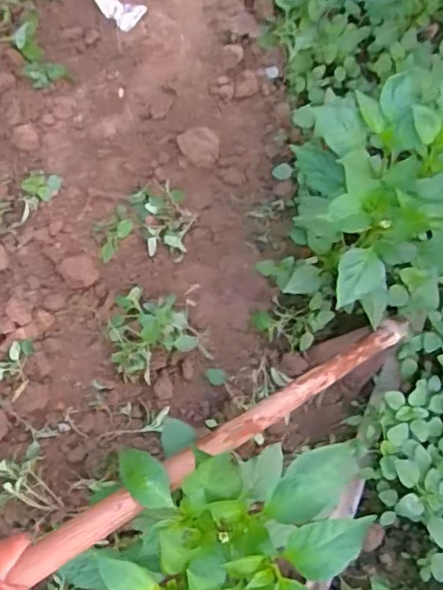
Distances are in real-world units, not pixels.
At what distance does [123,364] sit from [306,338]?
33.6cm

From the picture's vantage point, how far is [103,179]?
104.3 centimetres

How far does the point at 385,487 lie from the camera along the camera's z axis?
3.225 ft

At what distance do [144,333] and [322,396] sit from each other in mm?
342

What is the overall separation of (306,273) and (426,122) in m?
0.34

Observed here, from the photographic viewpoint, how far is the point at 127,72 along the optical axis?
109.4 cm

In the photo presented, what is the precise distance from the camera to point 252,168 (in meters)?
1.16

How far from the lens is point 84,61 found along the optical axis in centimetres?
111.4

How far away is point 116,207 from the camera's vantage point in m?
1.04

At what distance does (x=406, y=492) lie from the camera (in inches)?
37.10

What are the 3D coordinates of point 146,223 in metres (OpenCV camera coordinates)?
(-0.142, -0.124, 1.052)

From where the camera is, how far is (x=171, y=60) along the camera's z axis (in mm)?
1123

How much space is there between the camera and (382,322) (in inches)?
38.42

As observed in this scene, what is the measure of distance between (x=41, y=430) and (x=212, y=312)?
1.241ft

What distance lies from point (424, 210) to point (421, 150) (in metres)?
0.08

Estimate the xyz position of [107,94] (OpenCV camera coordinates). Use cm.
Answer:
(-21.7, -36.5, 109.0)

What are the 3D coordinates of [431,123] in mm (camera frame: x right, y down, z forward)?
(256, -209, 778)

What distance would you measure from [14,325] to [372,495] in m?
0.68
